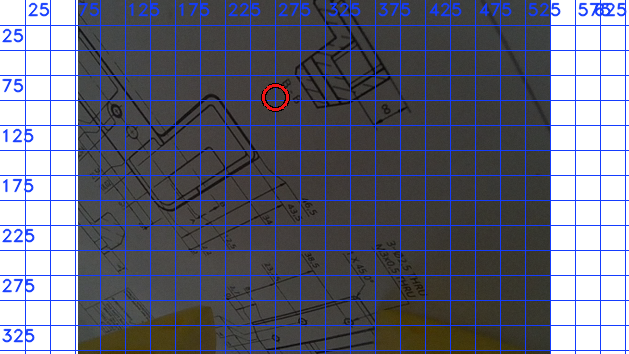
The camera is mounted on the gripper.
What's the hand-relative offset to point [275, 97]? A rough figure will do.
left by 0 centimetres, up by 6 centimetres, forward by 1 centimetre
